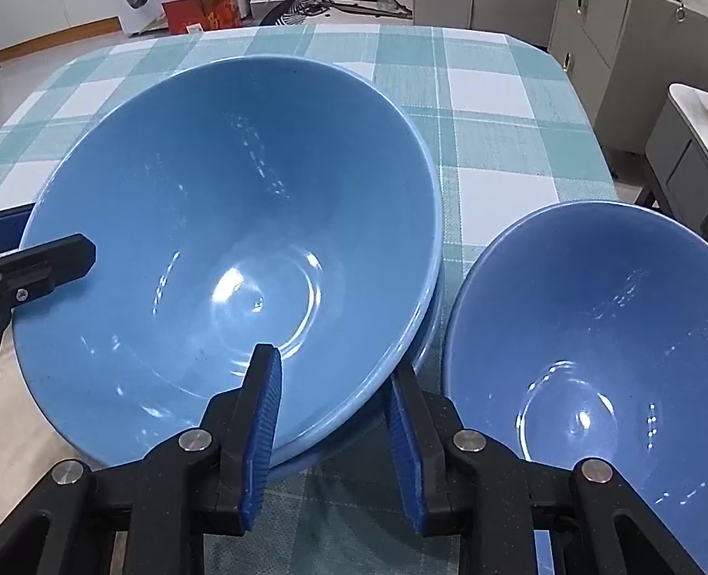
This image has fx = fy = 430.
distance from camera to pixel (150,152) in mm?
Answer: The depth of pixel (150,152) is 180 millimetres.
distance from camera to the smaller blue bowl at pixel (618,373) in mm?
Answer: The depth of the smaller blue bowl at pixel (618,373) is 191 millimetres.
distance from camera to pixel (277,496) in mm?
Answer: The depth of pixel (277,496) is 193 millimetres.
distance from camera to pixel (552,370) in mm?
Answer: The depth of pixel (552,370) is 196 millimetres.
distance from camera to pixel (102,289) in mm?
Answer: The depth of pixel (102,289) is 171 millimetres.
distance from camera to pixel (47,37) in mm?
Answer: The depth of pixel (47,37) is 1565 millimetres.
I'd like to know which is nearer the camera: pixel (427,98) or pixel (650,389).
Answer: Looking at pixel (427,98) and pixel (650,389), what sits nearer the lens is pixel (650,389).
Work out how far pixel (427,98) is from the smaller blue bowl at pixel (618,373). Report lengths in mm.
Answer: Between pixel (427,98) and the smaller blue bowl at pixel (618,373), the distance is 281 millimetres.
